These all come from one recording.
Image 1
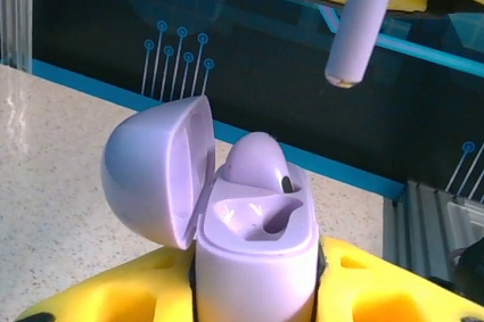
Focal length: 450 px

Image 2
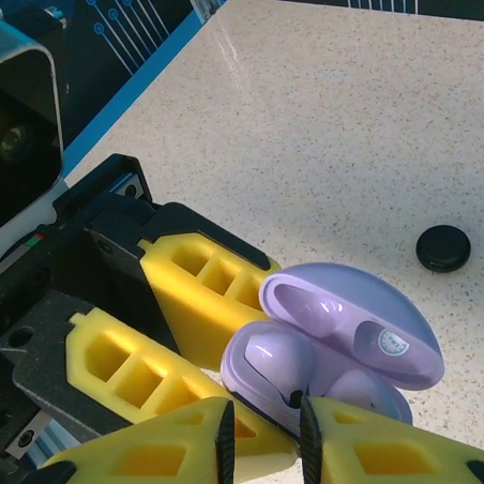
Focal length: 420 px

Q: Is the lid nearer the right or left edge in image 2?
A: Right.
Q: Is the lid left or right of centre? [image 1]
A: Left.
